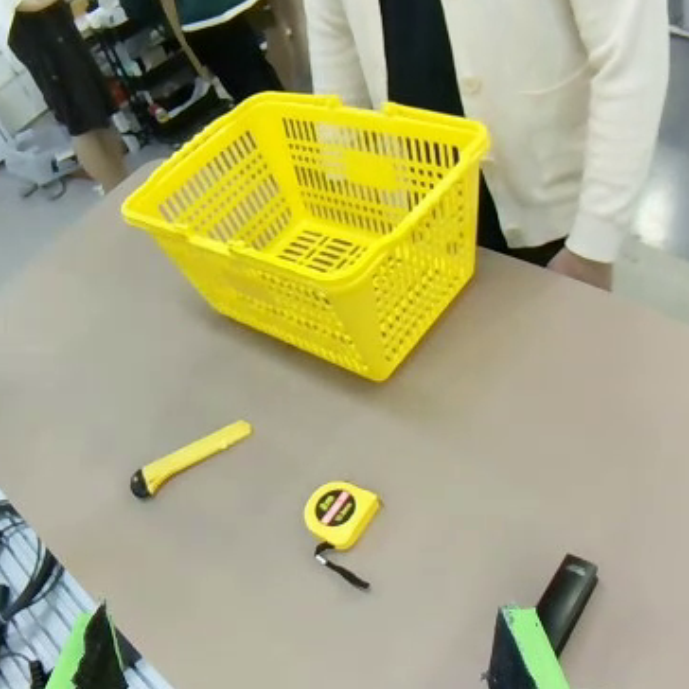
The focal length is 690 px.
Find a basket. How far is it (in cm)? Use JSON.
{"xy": [320, 218], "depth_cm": 90.5}
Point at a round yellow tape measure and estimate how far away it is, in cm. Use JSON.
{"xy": [341, 508], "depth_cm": 62.4}
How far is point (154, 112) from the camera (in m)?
3.121
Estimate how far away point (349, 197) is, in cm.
83.2
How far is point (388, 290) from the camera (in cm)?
61.8
